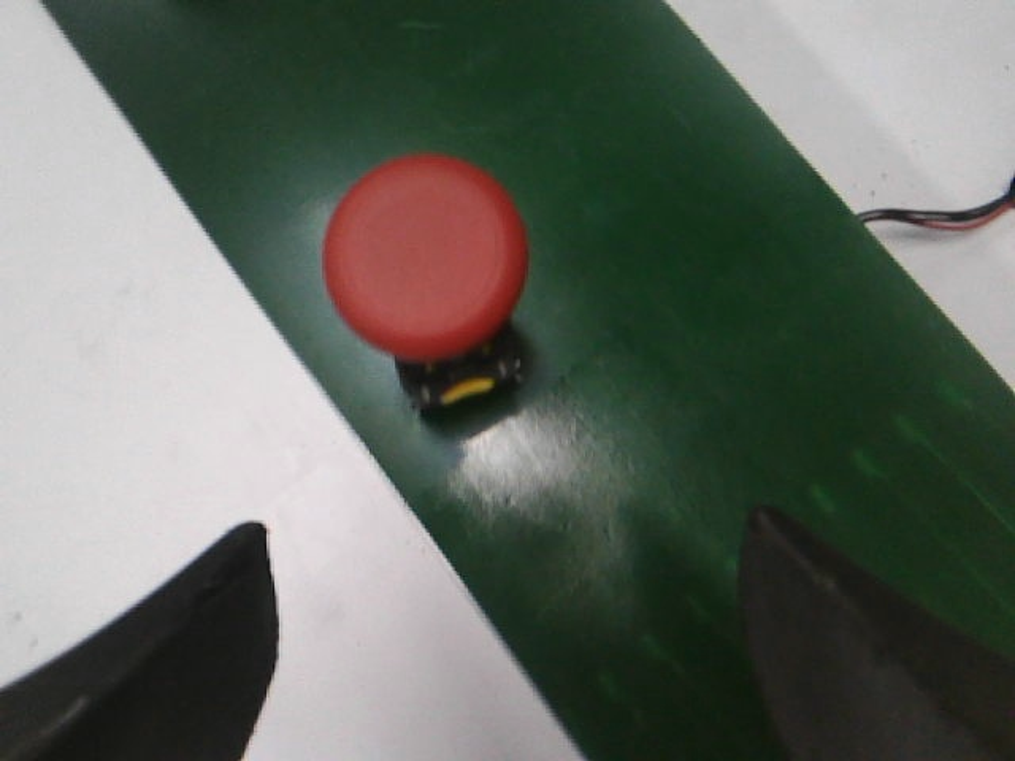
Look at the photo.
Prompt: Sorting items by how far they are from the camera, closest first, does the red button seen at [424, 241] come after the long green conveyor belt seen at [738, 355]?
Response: No

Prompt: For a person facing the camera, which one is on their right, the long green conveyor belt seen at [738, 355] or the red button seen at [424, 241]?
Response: The red button

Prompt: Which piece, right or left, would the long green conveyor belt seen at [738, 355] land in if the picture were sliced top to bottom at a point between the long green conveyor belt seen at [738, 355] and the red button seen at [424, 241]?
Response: Right

